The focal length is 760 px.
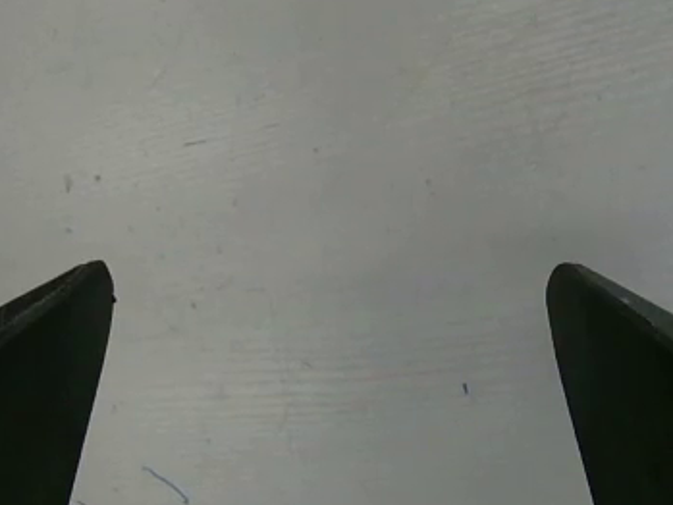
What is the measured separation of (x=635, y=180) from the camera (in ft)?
0.841

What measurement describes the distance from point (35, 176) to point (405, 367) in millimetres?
178

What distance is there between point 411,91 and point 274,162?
6.0 cm

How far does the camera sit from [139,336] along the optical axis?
0.321m

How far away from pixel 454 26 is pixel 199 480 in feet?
0.684

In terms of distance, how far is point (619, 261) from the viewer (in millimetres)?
261

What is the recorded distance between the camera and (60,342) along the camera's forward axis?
0.409ft

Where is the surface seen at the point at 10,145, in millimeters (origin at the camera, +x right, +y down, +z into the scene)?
(-143, -47, 329)

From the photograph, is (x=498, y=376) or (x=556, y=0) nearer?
(x=556, y=0)

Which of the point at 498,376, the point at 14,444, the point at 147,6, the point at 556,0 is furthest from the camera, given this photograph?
the point at 147,6

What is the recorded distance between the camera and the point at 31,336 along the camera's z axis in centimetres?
11.3

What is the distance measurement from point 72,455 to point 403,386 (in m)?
0.173

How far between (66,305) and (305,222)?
172 mm

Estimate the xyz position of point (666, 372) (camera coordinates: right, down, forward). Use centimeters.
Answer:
(4.3, 1.6, 10.0)

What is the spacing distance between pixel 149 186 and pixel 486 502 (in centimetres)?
18.0

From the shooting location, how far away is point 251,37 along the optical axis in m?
0.290

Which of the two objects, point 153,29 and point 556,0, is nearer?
point 556,0

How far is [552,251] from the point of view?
10.53 inches

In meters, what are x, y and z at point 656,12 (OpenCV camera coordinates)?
(0.107, -0.080, 0.247)

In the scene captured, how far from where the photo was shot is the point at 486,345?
10.97 inches

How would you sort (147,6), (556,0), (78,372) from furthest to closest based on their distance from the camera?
(147,6)
(556,0)
(78,372)

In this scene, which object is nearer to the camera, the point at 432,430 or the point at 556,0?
the point at 556,0

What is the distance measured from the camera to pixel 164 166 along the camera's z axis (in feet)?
1.010
